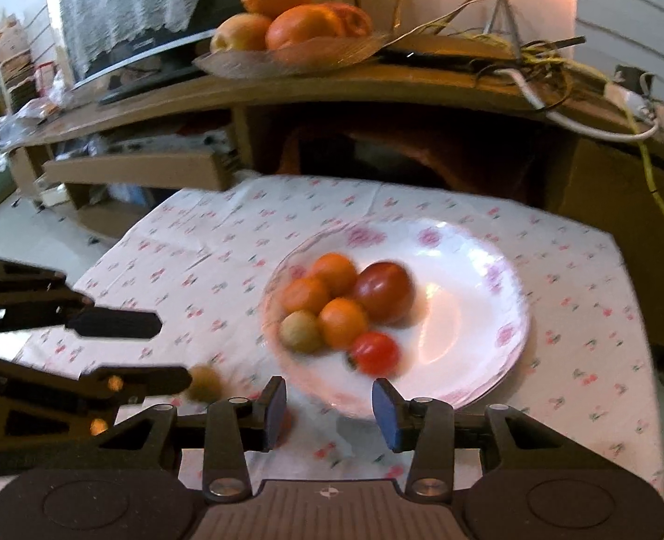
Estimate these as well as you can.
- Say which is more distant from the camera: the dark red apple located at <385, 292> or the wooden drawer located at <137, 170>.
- the wooden drawer
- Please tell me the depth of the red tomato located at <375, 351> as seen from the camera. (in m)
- 0.198 m
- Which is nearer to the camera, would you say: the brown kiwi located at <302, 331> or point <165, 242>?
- the brown kiwi located at <302, 331>
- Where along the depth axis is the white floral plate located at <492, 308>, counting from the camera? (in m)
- 0.225 m
